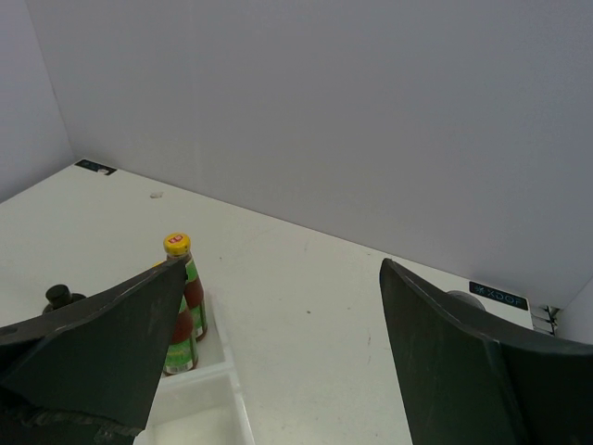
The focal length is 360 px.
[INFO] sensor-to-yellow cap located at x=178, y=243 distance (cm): 46
